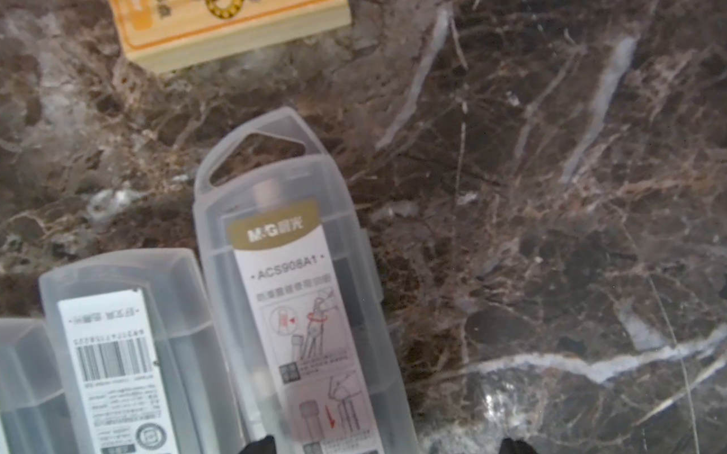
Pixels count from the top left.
Are the camera and the spot at pixel [18, 305] separated by more than 11 in?

No

From this vantage point, how far off is the spot at pixel [574, 148]? Reply in plain English.

Looking through the camera, the spot at pixel [574, 148] is about 4 in away.

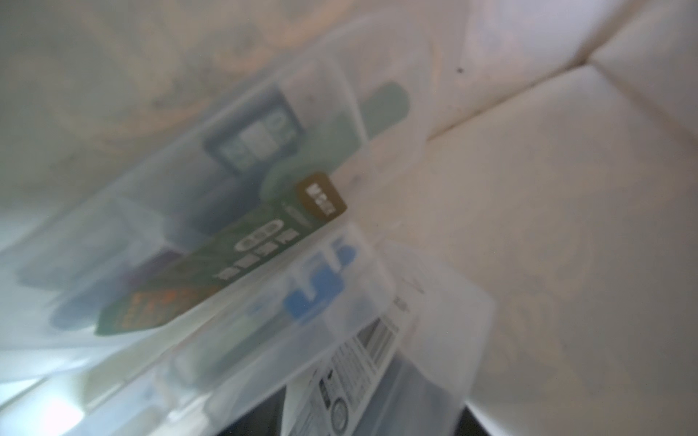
Are the camera and the spot at pixel [412, 381] separated by more than 7 in?

No

From this vantage point, how far off is the spot at pixel [417, 395]? Reply in plain English.

Looking through the camera, the spot at pixel [417, 395] is about 3 in away.

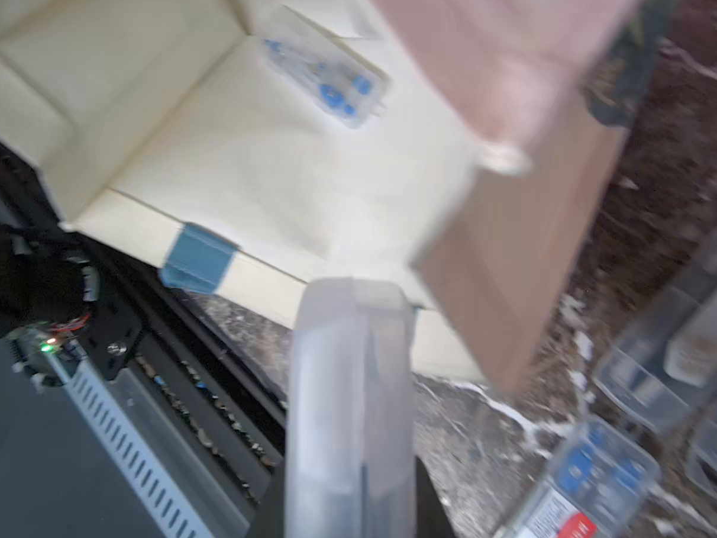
Are the camera and the spot at pixel [628, 174] separated by more than 5 in?

Yes

From this vantage point, how far off is the spot at pixel [193, 48]? Reply in plain English.

Looking through the camera, the spot at pixel [193, 48] is about 11 in away.

